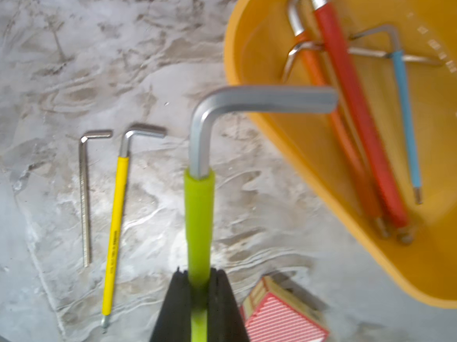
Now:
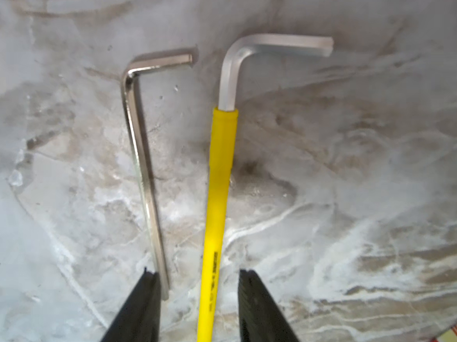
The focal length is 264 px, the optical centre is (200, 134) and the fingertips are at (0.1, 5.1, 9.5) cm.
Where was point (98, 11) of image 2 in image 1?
[75, 112]
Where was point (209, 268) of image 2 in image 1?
[111, 241]
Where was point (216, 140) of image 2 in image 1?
[118, 170]
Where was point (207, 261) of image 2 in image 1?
[111, 237]
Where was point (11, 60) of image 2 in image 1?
[32, 128]
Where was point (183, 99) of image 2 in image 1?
[106, 151]
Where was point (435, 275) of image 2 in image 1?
[232, 255]
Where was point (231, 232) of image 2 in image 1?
[126, 223]
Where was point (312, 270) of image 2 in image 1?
[169, 250]
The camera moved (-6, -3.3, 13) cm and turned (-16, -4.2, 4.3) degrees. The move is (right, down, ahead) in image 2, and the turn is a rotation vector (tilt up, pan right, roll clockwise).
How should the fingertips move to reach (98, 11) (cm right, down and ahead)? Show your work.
In image 1: (75, 112)
Lens distortion: small
Without the rotation = (75, 112) rotated by (16, 4.2, -4.3) degrees = (87, 45)
Disparity in y = 45 - 11 = 34 px
Pixels from centre = 45 - 134 = -89 px
Depth = (focal length * move down - pixels from centre * move ahead) / disparity = (264 * (-3.3) - (-89) * 13) / 34 = (-871.2 - (-1157)) / 34 = 285.8 / 34 = 8.4 cm
Right of the camera: about -3.3 cm
Down from the camera: about -3.7 cm
Offset = (right, down, depth) - fingertips = (-3.3, -3.7, 8.4) - (0.1, 5.1, 9.5) = (-3.4, -8.8, -1.1) cm
Between the fingers? no
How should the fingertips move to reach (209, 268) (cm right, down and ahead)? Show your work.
In image 1: (111, 241)
Lens distortion: small
Without the rotation = (111, 241) rotated by (16, 4.2, -4.3) degrees = (142, 166)
Disparity in y = 166 - 268 = -102 px
Pixels from centre = 166 - 134 = 32 px
Depth = (focal length * move down - pixels from centre * move ahead) / disparity = (264 * (-3.3) - 32 * 13) / (-102) = (-871.2 - 416) / (-102) = -1287.2 / (-102) = 12.6 cm
Right of the camera: about 0.4 cm
Down from the camera: about 5.9 cm
Offset = (right, down, depth) - fingertips = (0.4, 5.9, 12.6) - (0.1, 5.1, 9.5) = (0.3, 0.8, 3.1) cm
Between the fingers? no
